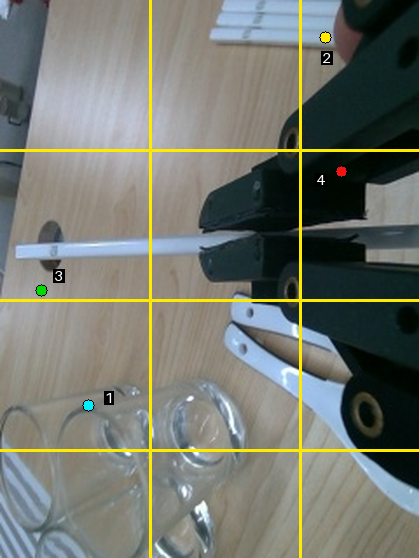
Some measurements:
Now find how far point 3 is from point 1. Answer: approx. 0.227 metres
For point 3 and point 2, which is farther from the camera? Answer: point 3
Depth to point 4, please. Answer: approx. 0.070 metres
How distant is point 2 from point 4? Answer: approx. 0.163 metres
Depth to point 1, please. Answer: approx. 0.187 metres
